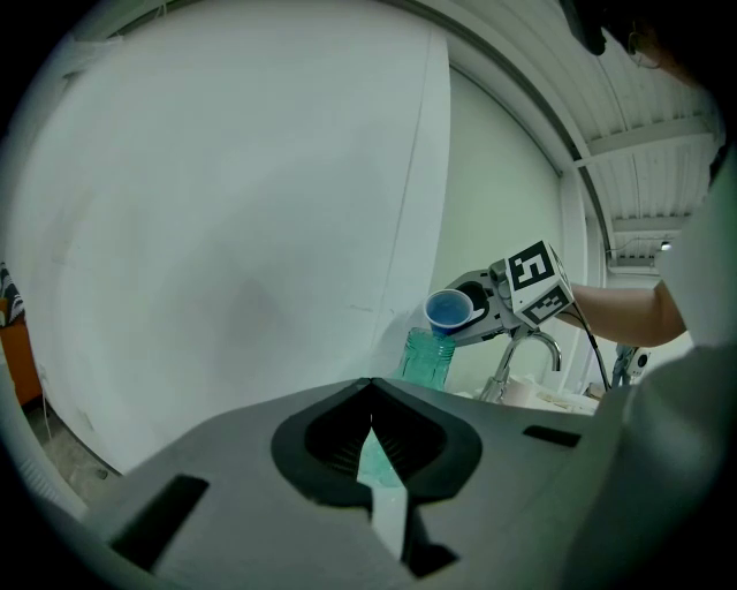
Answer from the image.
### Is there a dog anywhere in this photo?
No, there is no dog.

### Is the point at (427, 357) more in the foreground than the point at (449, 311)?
yep

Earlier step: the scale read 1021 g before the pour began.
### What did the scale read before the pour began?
1021 g

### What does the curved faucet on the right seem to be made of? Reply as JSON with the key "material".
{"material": "shiny metal"}

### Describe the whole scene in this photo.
A fisheye view looks out over a grey gripper with black parts toward a large pale wall panel. On the right, a person's arm reaches in near another gripper device carrying black-and-white square markers, close to a curved faucet. The space has a white ribbed ceiling and looks like a workshop or similar building.

